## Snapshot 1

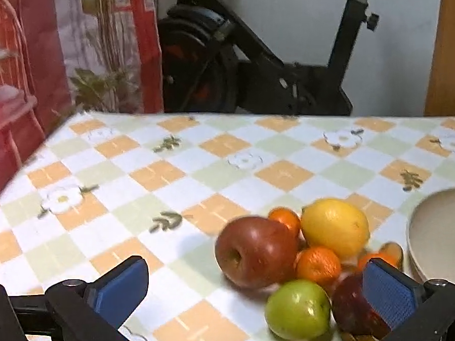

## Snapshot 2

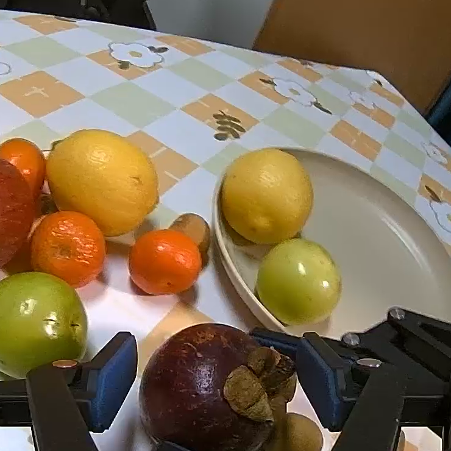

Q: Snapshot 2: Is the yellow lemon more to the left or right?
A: Left
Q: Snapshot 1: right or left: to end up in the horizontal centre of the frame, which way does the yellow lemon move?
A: Left
